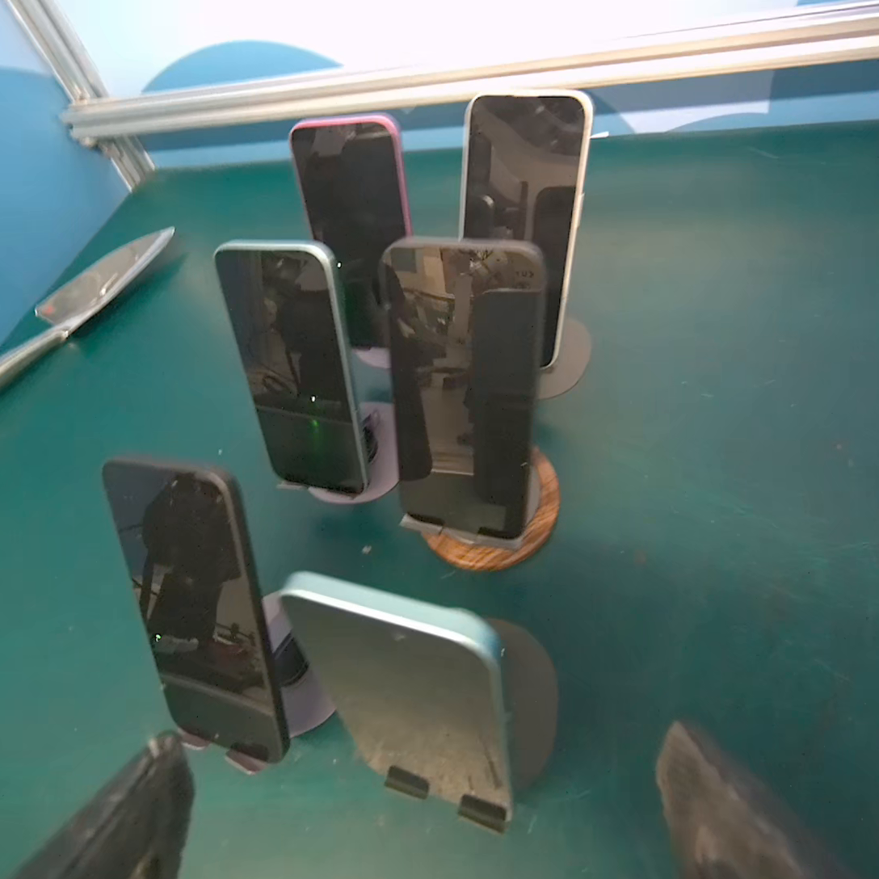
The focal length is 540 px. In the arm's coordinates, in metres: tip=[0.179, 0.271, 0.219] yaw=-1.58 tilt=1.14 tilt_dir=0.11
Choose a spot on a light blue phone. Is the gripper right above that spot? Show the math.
Light blue phone: at (402, 658)
Going straight down, the gripper lands at: (518, 838)
Error right in the image: about -0.017 m
Error up in the image: about 0.035 m
Image right, in the arm's axes = (cos(yaw), sin(yaw)) = (cos(-1.58), sin(-1.58)) = (-0.009, -1.000)
Image up, in the arm's axes = (-sin(yaw), cos(yaw)) = (1.000, -0.009)
Move = error right * image right + error up * image up = -0.017 * (-0.009, -1.000) + 0.035 * (1.000, -0.009) = (0.035, 0.017) m
New position = tip + move = (0.179, 0.271) + (0.035, 0.017) = (0.214, 0.288) m
Distance to move = sqrt(0.035^2 + 0.017^2) = 0.039 m
Lined up (within 0.02 m)? 0.039 >= 0.02, so no
